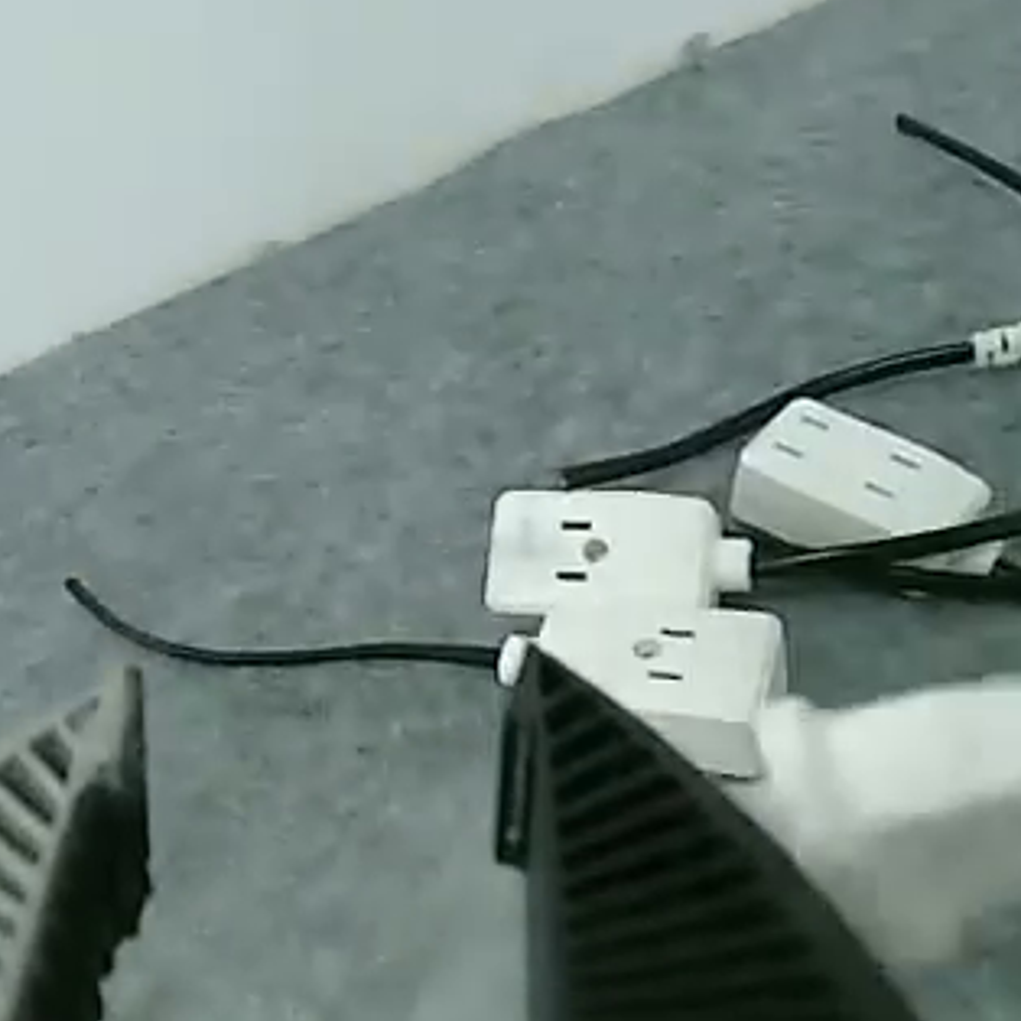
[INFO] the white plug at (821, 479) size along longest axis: 4.4 centimeters
